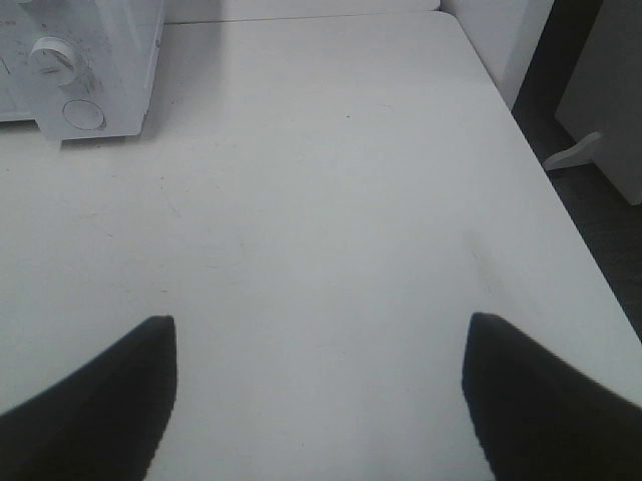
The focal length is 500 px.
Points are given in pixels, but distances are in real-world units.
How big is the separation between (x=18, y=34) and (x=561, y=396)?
0.474 metres

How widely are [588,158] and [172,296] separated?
132.8cm

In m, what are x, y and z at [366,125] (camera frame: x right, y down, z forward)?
(0.050, -0.105, 0.547)

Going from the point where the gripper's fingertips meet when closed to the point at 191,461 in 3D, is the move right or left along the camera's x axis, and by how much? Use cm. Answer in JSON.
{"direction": "left", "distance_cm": 8.5}

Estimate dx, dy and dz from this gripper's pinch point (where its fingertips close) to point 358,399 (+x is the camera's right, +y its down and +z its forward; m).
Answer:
(0.026, 0.095, 0.236)

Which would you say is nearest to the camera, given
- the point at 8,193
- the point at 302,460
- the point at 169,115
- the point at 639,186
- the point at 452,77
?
the point at 302,460

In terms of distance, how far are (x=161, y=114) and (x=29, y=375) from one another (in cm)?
29.8

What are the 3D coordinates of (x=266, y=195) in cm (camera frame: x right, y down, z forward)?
(-5.2, -2.5, 47.9)

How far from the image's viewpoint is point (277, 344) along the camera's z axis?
382 millimetres

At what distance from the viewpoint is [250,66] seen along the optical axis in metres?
0.615

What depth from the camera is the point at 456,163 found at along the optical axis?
511mm

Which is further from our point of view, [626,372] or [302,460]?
[626,372]

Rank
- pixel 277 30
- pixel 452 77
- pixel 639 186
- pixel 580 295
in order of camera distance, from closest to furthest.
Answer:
pixel 580 295 → pixel 452 77 → pixel 277 30 → pixel 639 186

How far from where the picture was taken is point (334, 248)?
440 mm

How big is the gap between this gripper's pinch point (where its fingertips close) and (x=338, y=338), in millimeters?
271

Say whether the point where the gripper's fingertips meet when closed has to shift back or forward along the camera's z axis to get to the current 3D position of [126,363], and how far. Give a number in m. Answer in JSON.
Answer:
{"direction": "back", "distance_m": 0.029}

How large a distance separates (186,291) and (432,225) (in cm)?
22.4

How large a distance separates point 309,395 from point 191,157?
0.273 m

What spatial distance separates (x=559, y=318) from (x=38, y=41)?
0.477 m

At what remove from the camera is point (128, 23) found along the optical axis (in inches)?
19.03

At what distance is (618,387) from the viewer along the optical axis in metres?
0.365

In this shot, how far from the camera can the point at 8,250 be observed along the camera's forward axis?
1.434 ft

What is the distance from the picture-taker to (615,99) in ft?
4.250

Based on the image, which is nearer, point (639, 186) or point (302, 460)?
point (302, 460)

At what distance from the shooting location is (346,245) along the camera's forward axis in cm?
44.3

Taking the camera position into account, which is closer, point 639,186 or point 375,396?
point 375,396

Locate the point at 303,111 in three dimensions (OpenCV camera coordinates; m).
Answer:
(-0.020, -0.123, 0.562)
